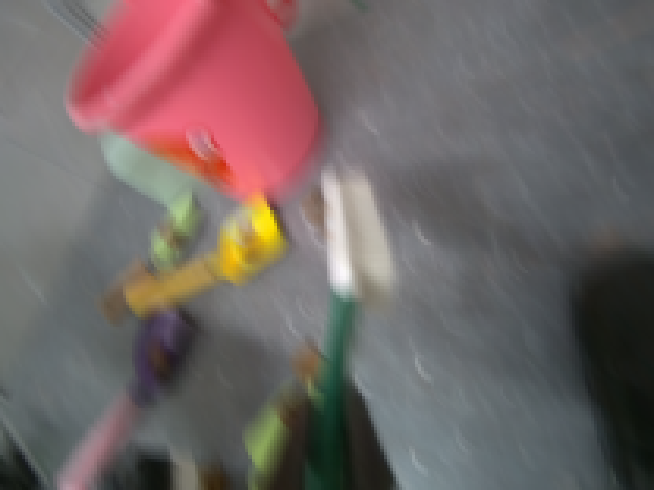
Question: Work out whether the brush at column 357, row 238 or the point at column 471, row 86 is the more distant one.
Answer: the point at column 471, row 86

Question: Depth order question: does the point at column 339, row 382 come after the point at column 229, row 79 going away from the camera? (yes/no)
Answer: no

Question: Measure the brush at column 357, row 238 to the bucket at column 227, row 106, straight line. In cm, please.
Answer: approx. 18.0 centimeters

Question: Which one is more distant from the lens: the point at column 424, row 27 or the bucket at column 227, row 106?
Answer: the point at column 424, row 27

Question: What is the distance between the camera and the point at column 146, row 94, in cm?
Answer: approx. 20.2 centimeters

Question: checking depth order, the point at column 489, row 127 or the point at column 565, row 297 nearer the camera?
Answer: the point at column 565, row 297

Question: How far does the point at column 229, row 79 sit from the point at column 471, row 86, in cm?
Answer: approx. 23.2 centimeters

